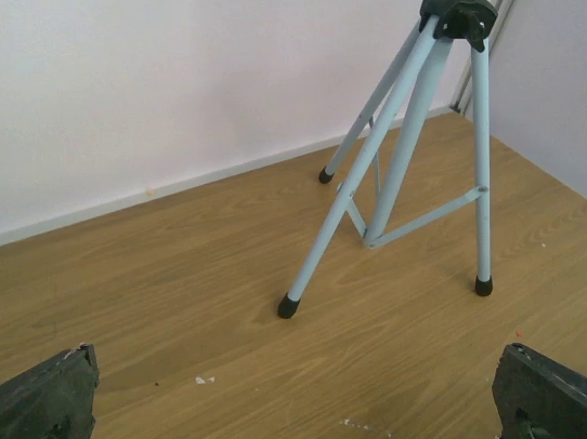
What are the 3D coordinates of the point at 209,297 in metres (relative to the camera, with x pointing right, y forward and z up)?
(-0.092, 0.463, -0.086)

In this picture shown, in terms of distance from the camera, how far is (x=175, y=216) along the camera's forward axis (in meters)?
0.54

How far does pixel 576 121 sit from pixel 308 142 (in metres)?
0.44

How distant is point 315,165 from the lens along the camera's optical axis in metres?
0.65

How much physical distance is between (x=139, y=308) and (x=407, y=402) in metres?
0.29

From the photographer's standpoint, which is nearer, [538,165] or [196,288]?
[196,288]

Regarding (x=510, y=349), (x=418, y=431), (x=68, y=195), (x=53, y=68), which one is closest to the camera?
(x=510, y=349)

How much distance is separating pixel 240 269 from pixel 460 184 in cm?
37.6

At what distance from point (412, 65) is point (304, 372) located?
0.965 feet

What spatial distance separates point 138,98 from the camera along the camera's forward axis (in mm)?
497

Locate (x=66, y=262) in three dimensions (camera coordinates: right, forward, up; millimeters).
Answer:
(-256, 475, -48)

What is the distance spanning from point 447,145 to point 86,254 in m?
0.59

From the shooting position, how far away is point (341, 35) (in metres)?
0.60

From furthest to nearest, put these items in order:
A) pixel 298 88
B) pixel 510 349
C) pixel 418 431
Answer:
1. pixel 298 88
2. pixel 418 431
3. pixel 510 349

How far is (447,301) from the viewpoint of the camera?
1.623 ft

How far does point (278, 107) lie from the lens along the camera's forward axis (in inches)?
24.59

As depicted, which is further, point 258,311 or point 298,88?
point 298,88

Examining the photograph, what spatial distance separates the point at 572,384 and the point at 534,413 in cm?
1.2

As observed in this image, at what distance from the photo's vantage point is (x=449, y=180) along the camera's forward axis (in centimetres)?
66.2

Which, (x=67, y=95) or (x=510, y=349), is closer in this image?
(x=510, y=349)

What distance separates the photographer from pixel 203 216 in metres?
0.55

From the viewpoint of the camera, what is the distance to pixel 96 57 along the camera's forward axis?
0.44 meters

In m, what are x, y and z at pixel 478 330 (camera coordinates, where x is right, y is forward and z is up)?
(0.205, 0.471, -0.123)
